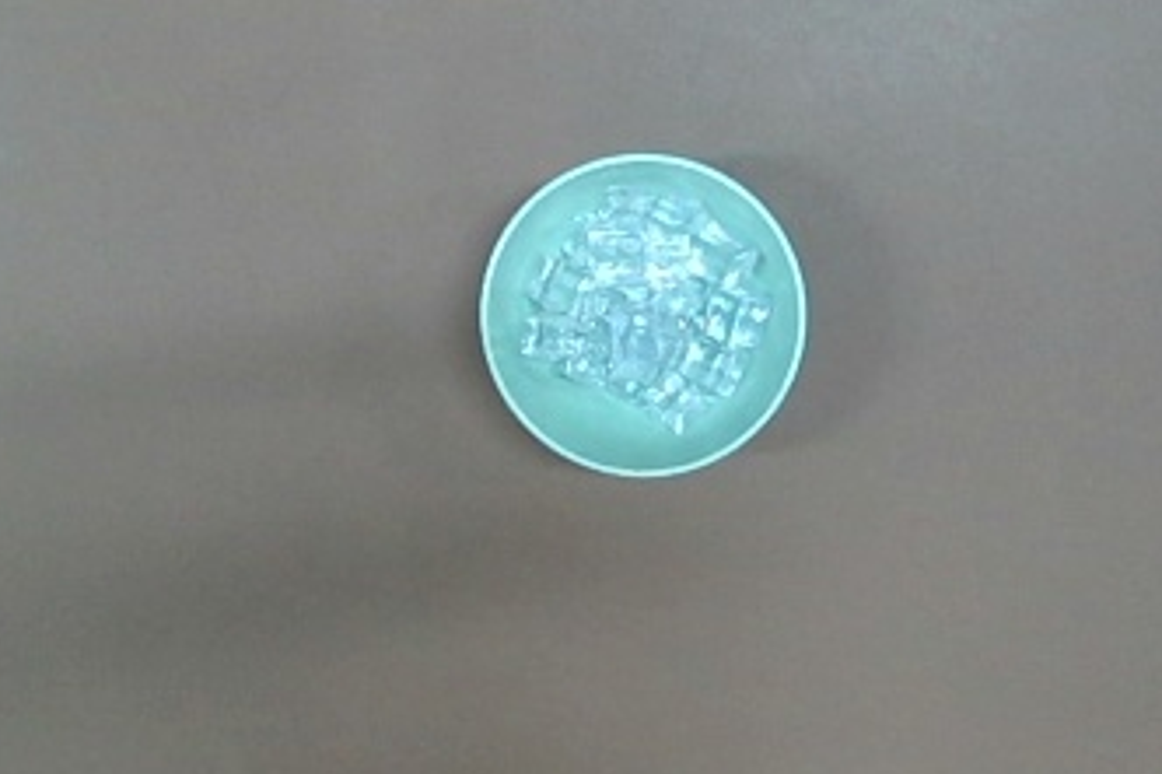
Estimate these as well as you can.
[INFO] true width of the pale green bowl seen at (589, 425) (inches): 5.3
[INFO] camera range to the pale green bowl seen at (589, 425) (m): 0.589
